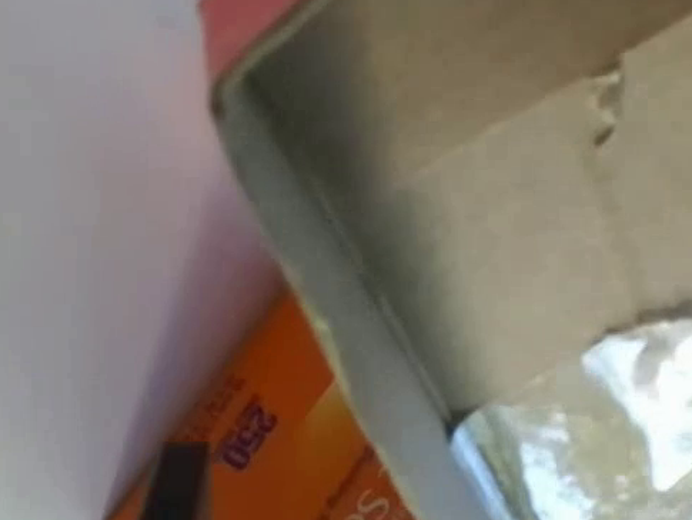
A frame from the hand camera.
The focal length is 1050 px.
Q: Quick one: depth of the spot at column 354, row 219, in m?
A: Approximately 0.158 meters.
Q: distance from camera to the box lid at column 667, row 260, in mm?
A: It's about 169 millimeters away.
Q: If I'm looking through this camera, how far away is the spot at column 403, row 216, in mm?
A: The depth is 159 millimeters.
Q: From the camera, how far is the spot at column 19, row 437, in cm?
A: 29.8 centimeters or so.
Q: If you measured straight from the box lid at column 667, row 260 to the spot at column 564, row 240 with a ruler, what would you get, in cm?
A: Approximately 1.8 centimeters.
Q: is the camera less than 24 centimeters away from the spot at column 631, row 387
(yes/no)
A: Yes.
